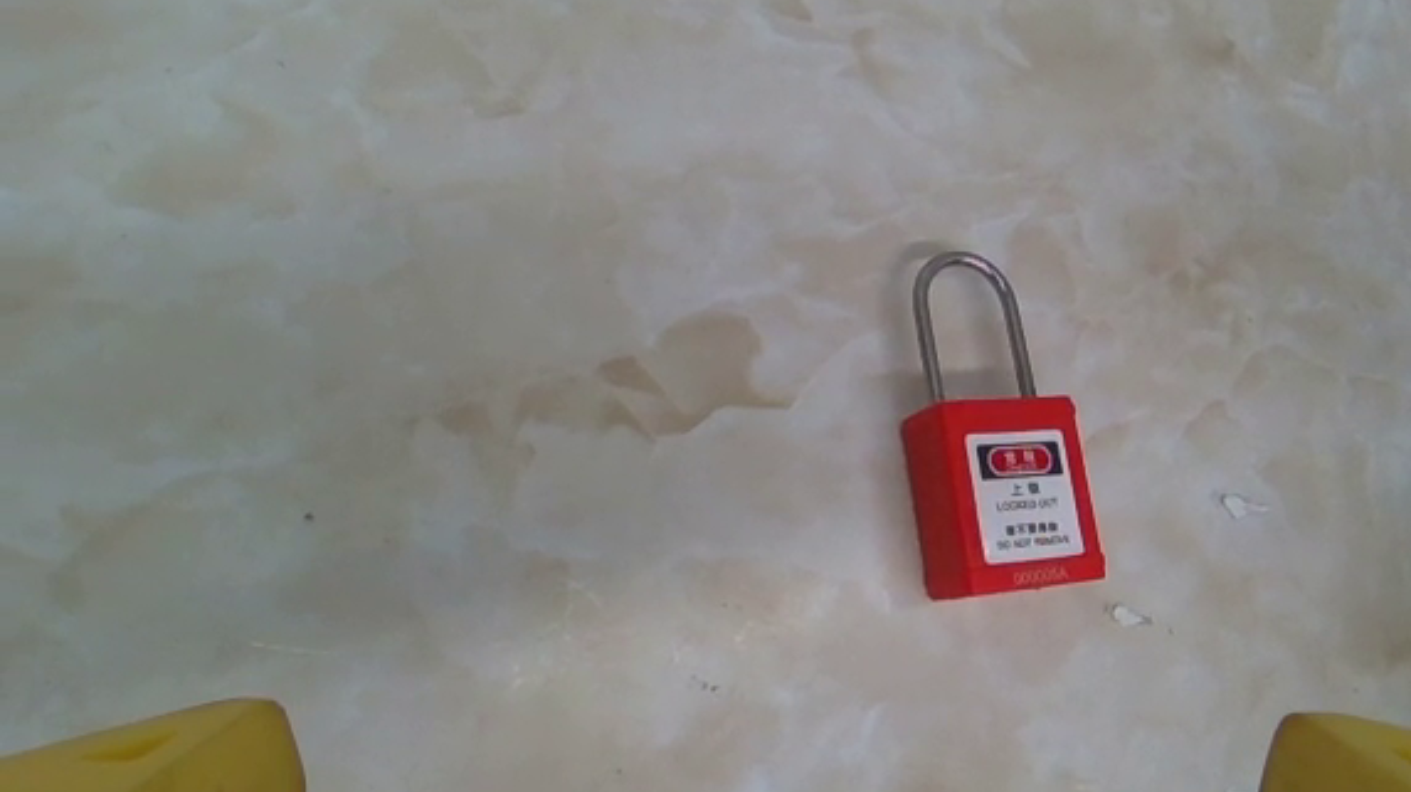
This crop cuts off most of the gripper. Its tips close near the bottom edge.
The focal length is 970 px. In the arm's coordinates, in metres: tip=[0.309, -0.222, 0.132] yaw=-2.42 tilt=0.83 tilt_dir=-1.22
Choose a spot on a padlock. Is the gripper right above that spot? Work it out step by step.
Padlock: at (1000, 507)
Spot straight below the gripper: (567, 730)
Offset right in the picture: about 0.091 m
Offset up in the picture: about 0.049 m
Picture right, in the arm's axes = (cos(yaw), sin(yaw)) = (cos(-2.42), sin(-2.42)) = (-0.751, -0.661)
Picture up, in the arm's axes = (-sin(yaw), cos(yaw)) = (0.661, -0.751)
Move = offset right * picture right + offset up * picture up = 0.091 * (-0.751, -0.661) + 0.049 * (0.661, -0.751) = (-0.036, -0.097) m
Target = tip + move = (0.309, -0.222) + (-0.036, -0.097) = (0.273, -0.319) m
Length of the move = sqrt((-0.036)^2 + (-0.097)^2) = 0.103 m
Lined up (within 0.02 m)? 0.103 >= 0.02, so no
